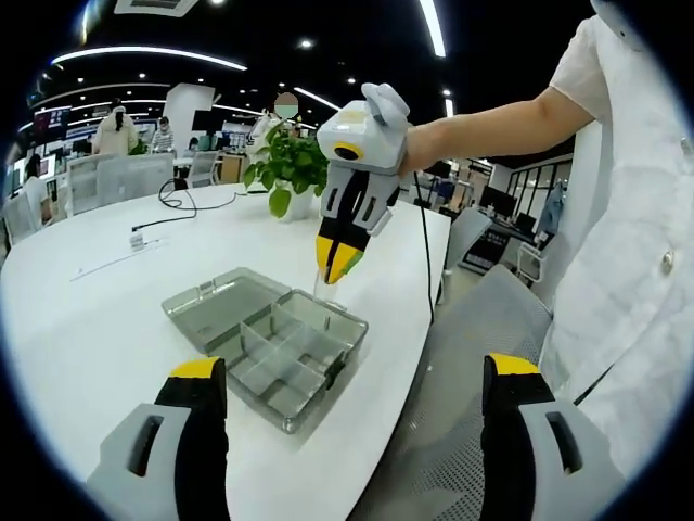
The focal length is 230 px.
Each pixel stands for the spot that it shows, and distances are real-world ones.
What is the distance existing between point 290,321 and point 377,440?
17.2cm

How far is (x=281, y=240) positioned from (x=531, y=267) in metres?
2.387

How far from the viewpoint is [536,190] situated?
3.662m

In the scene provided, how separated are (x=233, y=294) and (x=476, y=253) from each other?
118.27 inches

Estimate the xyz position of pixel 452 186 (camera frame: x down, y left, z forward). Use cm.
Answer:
(-171.7, -235.0, 480.6)

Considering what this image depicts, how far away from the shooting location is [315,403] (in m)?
0.185

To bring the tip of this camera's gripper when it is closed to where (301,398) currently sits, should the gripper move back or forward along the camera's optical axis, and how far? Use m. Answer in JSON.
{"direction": "forward", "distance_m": 0.091}

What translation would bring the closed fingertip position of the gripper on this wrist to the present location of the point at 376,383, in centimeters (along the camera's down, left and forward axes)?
(9.2, -2.6, 13.3)

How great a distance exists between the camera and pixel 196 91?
334.5cm

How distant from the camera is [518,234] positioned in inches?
90.01

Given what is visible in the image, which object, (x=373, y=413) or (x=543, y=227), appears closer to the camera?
(x=373, y=413)

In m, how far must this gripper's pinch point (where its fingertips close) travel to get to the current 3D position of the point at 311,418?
0.134

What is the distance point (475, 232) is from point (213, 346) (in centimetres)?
118.1

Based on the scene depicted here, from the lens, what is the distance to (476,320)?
0.278 meters

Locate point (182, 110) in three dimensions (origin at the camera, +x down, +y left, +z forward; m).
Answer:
(-3.434, 3.905, 3.294)

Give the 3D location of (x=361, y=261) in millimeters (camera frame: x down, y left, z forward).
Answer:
(4, -23, 567)

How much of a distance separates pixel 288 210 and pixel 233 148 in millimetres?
5097

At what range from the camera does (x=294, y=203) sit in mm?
705

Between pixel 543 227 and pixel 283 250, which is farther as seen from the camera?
pixel 543 227

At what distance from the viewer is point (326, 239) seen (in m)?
0.243

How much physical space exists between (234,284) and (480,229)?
3.610 ft

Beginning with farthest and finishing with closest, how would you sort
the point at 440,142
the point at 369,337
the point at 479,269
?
the point at 479,269 > the point at 369,337 > the point at 440,142

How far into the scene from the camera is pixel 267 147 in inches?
26.14

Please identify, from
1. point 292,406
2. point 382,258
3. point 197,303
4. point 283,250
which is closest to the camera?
point 292,406

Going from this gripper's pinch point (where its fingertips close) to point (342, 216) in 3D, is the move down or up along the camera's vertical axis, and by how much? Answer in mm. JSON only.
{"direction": "up", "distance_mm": 105}

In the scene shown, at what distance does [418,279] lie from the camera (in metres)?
0.537

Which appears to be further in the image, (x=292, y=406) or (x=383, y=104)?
(x=292, y=406)
